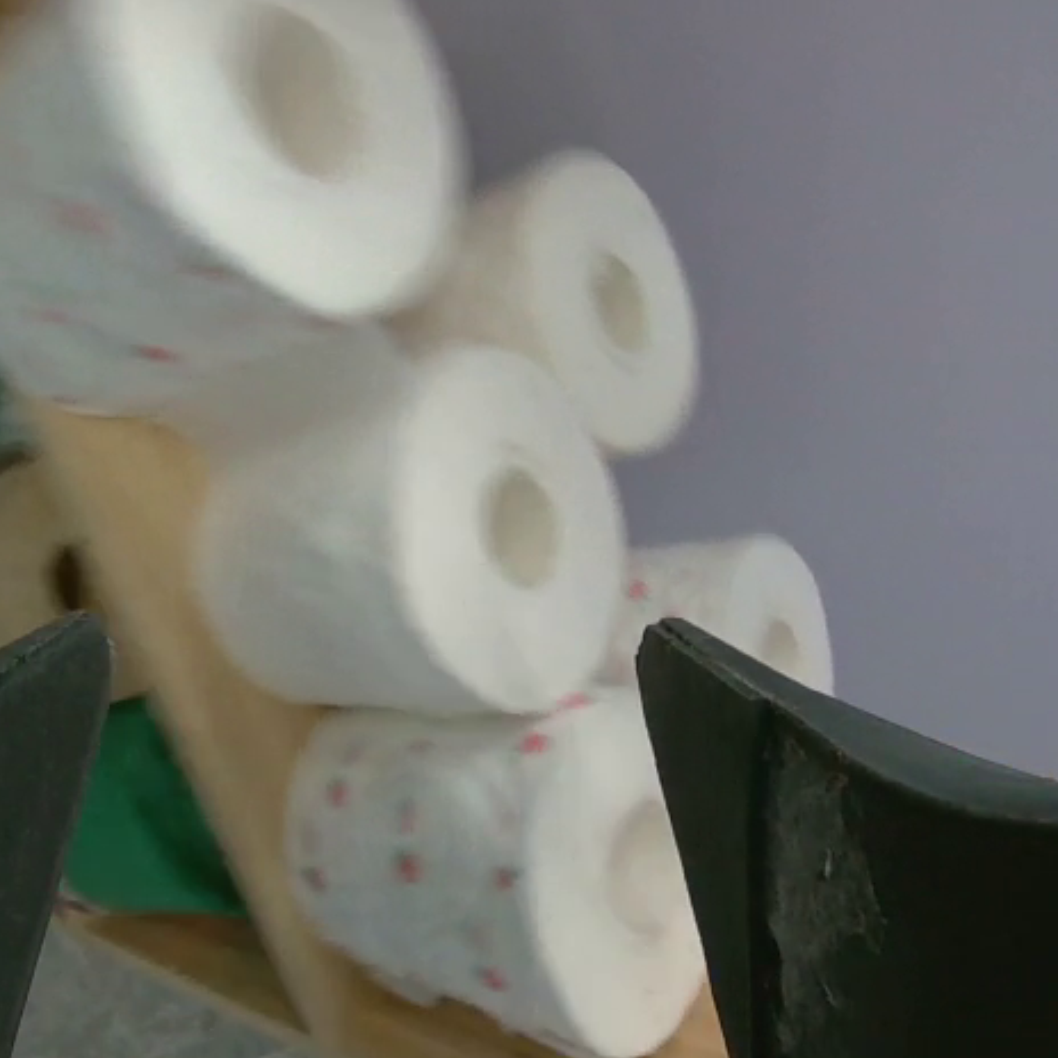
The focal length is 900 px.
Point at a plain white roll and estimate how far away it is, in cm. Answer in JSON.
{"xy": [416, 555], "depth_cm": 24.0}
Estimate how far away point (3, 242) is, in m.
0.23
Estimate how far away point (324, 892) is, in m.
0.30
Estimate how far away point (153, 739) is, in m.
0.38
